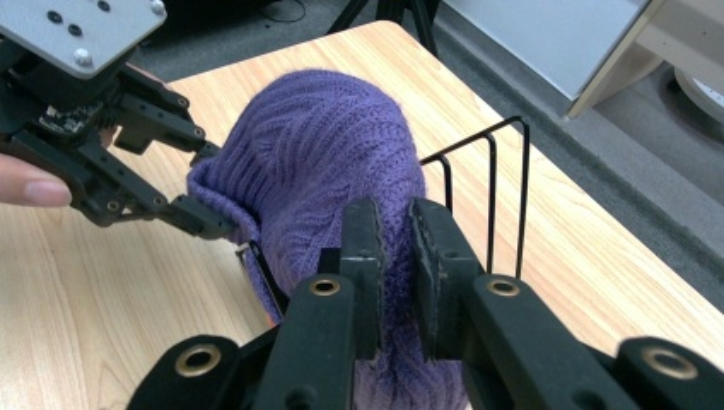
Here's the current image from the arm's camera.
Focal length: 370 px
What distance separates the crown near (333, 146) from the camera? About 13.7 cm from the camera.
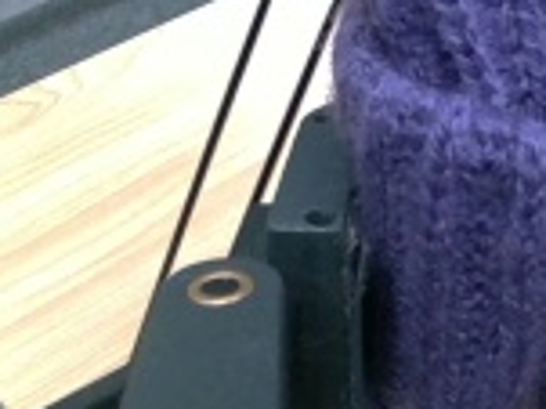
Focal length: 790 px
What distance separates the surface at (251, 302) from the camera? About 7.0 cm from the camera.
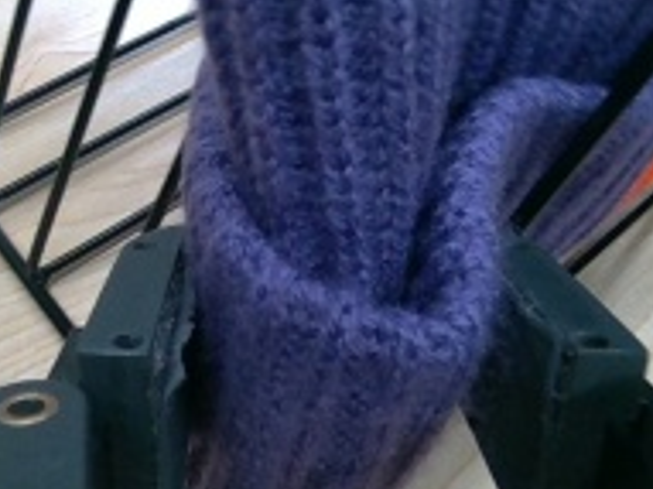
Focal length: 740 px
What distance separates the cuff near (326, 398) from the camera? About 7.5 cm from the camera.
